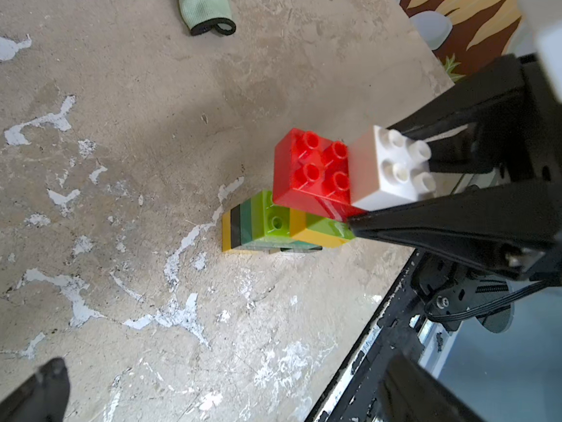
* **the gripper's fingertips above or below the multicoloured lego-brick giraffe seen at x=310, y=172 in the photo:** below
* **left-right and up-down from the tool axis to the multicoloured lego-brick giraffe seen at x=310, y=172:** right by 0.036 m; up by 0.026 m
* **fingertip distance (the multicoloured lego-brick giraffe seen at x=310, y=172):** 0.090 m
